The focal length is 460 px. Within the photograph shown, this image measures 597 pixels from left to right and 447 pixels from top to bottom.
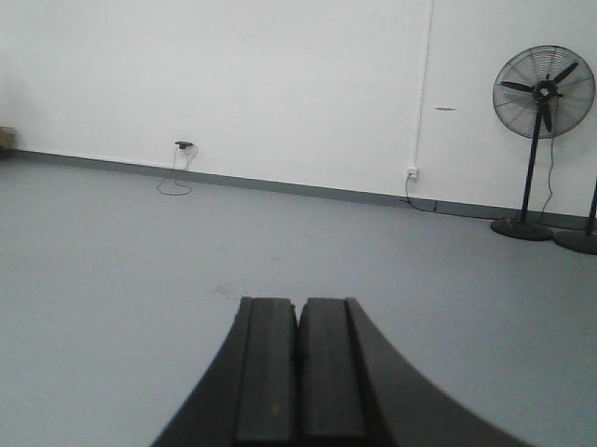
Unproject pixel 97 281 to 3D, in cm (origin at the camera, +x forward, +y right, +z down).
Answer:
(227.4, -98.3, 36.1)

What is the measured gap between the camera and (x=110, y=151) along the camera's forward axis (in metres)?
4.600

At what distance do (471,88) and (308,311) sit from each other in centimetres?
367.1

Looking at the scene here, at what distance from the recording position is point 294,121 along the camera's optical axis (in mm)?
3934

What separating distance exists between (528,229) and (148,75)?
135.20 inches

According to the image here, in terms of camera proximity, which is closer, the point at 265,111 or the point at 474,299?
the point at 474,299

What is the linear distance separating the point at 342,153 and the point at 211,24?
1.573 meters

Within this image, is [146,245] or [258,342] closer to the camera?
[258,342]

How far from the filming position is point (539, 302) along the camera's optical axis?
7.398 feet

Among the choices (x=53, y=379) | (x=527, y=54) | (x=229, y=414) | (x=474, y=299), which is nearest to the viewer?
(x=229, y=414)

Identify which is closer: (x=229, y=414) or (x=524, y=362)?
(x=229, y=414)

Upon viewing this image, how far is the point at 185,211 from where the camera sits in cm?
345.5

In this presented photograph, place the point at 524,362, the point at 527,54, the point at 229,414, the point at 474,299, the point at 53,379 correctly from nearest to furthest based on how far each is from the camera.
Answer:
the point at 229,414 → the point at 53,379 → the point at 524,362 → the point at 474,299 → the point at 527,54

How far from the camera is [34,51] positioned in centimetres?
459.1

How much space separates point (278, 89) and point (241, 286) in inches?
84.49

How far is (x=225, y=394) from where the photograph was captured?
0.094 meters

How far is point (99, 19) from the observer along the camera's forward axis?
14.067 feet

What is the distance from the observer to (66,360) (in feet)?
5.427

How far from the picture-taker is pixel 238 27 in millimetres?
3893

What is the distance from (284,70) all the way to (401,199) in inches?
57.25

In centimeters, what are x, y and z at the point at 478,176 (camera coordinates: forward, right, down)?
(358.0, 138.4, -24.6)

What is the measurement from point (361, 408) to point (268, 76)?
399.8 centimetres

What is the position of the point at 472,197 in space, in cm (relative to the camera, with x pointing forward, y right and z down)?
(362.8, 136.0, -8.1)
